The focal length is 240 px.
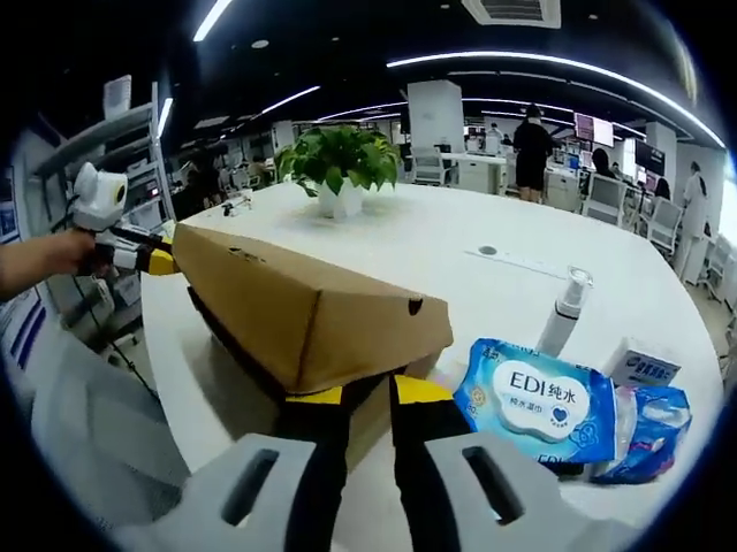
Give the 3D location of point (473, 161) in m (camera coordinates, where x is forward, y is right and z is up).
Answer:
(2.652, 1.322, 1.397)

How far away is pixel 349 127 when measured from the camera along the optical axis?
23.62 inches

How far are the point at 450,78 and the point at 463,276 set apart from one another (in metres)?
5.945

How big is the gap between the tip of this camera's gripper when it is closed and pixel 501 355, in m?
0.141

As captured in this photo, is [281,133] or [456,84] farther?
[281,133]

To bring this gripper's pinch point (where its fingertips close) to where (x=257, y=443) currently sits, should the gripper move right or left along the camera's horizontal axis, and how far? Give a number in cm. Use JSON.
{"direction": "left", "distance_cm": 4.3}

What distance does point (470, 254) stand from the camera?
18.35 inches

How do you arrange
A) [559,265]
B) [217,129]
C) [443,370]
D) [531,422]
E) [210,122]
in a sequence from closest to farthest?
[531,422], [443,370], [559,265], [210,122], [217,129]

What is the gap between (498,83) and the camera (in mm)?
3765

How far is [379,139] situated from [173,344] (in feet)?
2.344

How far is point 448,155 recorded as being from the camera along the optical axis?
303.6cm

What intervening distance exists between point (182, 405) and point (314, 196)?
757 millimetres

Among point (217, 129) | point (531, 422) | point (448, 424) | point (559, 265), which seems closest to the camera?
point (448, 424)

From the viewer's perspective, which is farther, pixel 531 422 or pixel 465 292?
pixel 465 292

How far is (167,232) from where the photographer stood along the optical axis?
2.865 feet

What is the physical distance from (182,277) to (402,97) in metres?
6.265

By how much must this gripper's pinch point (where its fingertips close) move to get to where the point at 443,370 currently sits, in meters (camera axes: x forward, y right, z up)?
(0.113, 0.070, -0.054)

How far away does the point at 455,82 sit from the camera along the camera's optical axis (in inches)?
164.13

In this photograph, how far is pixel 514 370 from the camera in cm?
18.3

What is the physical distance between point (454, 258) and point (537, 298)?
0.606 ft

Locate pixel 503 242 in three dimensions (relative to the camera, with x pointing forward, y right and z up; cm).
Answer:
(50.7, 31.6, 6.9)

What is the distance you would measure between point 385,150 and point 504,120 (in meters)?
6.089

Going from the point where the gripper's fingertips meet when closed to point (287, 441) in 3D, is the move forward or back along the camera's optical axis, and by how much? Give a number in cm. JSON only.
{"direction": "back", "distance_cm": 7.4}

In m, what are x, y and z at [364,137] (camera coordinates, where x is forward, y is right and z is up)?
(0.623, -0.015, 0.387)

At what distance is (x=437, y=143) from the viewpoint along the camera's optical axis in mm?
4847

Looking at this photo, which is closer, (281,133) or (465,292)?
(465,292)

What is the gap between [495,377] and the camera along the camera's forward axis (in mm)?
182
